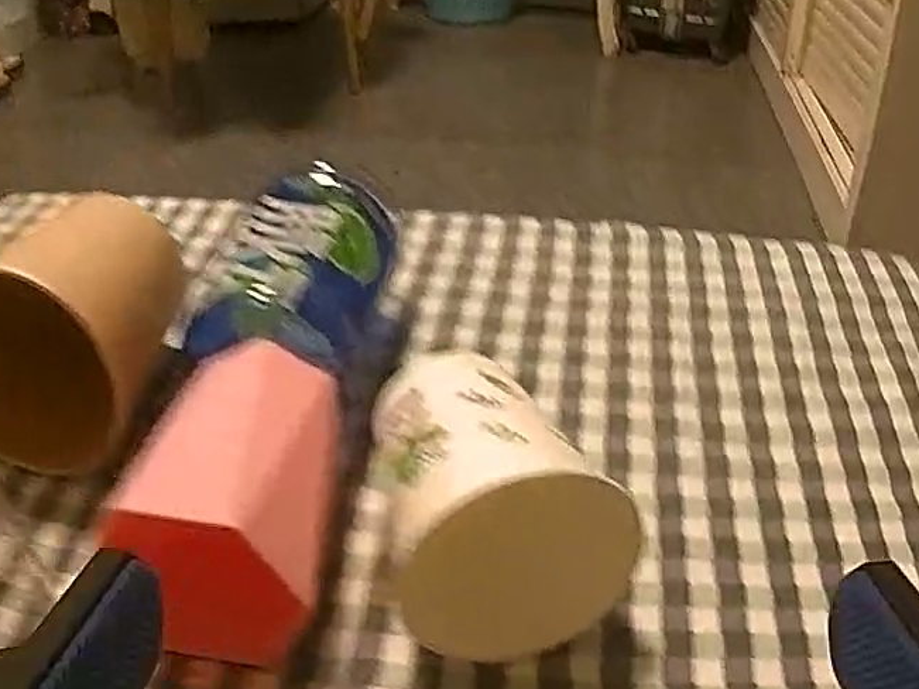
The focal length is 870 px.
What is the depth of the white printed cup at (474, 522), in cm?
23.7
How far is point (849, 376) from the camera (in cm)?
36.5
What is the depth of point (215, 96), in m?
2.009
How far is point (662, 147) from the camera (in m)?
1.827
